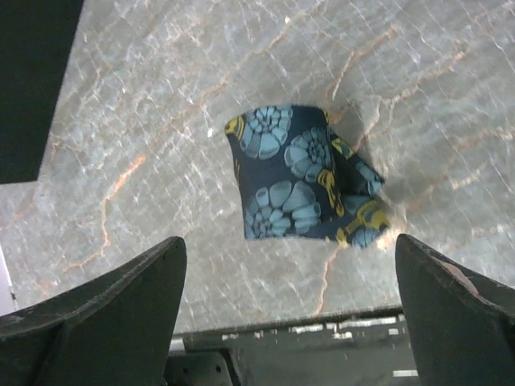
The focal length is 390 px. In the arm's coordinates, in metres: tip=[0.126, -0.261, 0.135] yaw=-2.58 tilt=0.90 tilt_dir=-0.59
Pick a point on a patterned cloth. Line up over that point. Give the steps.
Patterned cloth: pixel (308, 182)
Spot straight below the gripper: (372, 211)
Offset right in the image: about -0.020 m
Offset up in the image: about 0.021 m
Image right, in the arm's axes = (cos(yaw), sin(yaw)) = (cos(-2.58), sin(-2.58)) = (-0.846, -0.533)
Image up, in the arm's axes = (-sin(yaw), cos(yaw)) = (0.533, -0.846)
Move = offset right * image right + offset up * image up = -0.020 * (-0.846, -0.533) + 0.021 * (0.533, -0.846) = (0.028, -0.007) m
Goal = tip + move = (0.126, -0.261) + (0.028, -0.007) = (0.154, -0.268) m
Length of the move = sqrt(0.028^2 + (-0.007)^2) = 0.029 m
Already lined up (within 0.02 m)? 0.029 >= 0.02, so no
